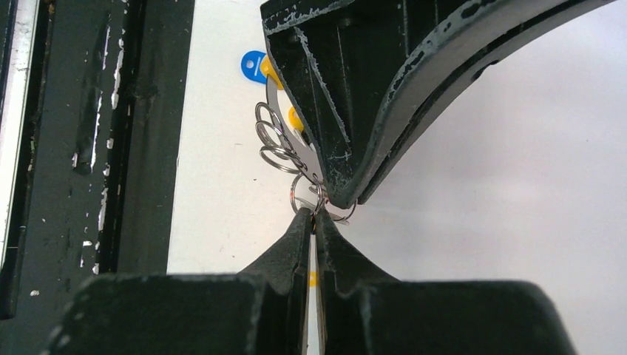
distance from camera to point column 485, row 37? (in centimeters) Roughly 7.2 centimeters.
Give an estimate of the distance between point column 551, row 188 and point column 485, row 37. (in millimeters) 328 millimeters or so.
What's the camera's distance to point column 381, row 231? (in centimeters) 26.5 centimeters.
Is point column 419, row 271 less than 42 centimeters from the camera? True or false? True.
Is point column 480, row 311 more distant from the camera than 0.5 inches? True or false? True.
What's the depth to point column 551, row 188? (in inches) That's 12.8 inches.
